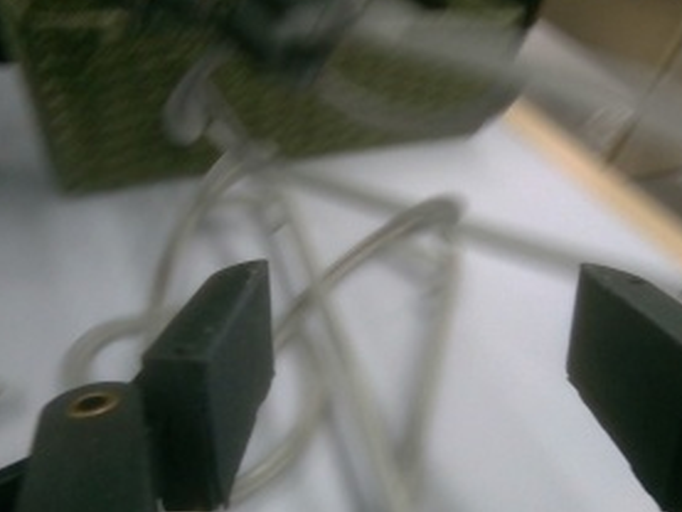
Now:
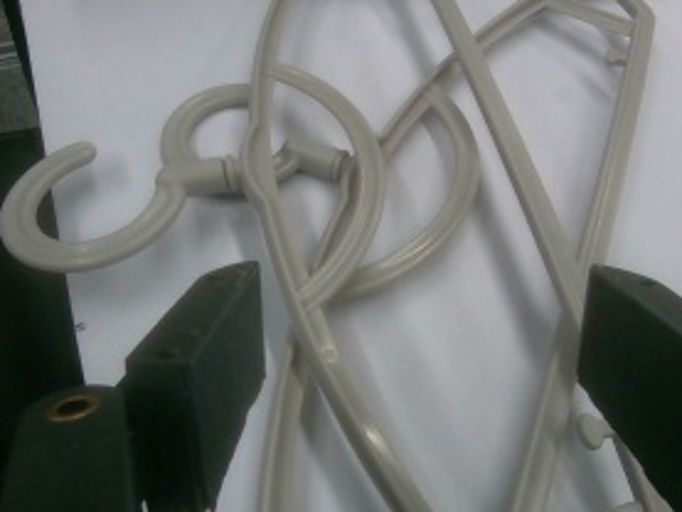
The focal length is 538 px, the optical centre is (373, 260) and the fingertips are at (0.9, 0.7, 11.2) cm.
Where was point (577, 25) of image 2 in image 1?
[405, 259]
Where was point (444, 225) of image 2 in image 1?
[300, 436]
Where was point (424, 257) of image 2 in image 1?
[284, 465]
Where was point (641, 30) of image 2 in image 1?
[455, 260]
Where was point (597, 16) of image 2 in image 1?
[421, 250]
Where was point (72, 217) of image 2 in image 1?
out of view
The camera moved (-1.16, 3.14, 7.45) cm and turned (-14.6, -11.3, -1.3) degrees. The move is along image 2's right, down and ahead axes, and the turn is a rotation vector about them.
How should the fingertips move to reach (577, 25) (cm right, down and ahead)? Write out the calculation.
Match in image 1: (405, 259)
Lens distortion: small
Without the rotation = (405, 259) rotated by (14.6, 11.3, 1.3) degrees = (519, 118)
Shift in y = 118 - 25 = 93 px
Pixels from centre = 118 - 260 = -142 px
Depth = (focal length * move down - pixels from centre * move ahead) / shift = (538 * 3.14 - (-142) * 7.45) / 93 = (1689.32 - (-1057.9)) / 93 = 2747.22 / 93 = 29.5 cm
Right of the camera: about 11.3 cm
Down from the camera: about -13.1 cm
Offset = (right, down, depth) - fingertips = (11.3, -13.1, 29.5) - (0.9, 0.7, 11.2) = (10.4, -13.8, 18.3) cm
Between the fingers? no
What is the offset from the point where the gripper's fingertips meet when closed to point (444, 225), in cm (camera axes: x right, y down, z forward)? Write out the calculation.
Match in image 1: (300, 436)
Lens distortion: small
Without the rotation = (300, 436) rotated by (14.6, 11.3, 1.3) degrees = (406, 292)
Shift in y = 292 - 225 = 67 px
Pixels from centre = 292 - 260 = 32 px
Depth = (focal length * move down - pixels from centre * move ahead) / shift = (538 * 3.14 - 32 * 7.45) / 67 = (1689.32 - 238.4) / 67 = 1450.92 / 67 = 21.7 cm
Right of the camera = (x - centre x) * depth / focal length = (444 - 373) * 21.7 / 538 = 2.9 cm
Down from the camera = (y - centre y) * depth / focal length = (225 - 260) * 21.7 / 538 = -1.4 cm
Offset = (right, down, depth) - fingertips = (2.9, -1.4, 21.7) - (0.9, 0.7, 11.2) = (2.0, -2.1, 10.5) cm
Between the fingers? no
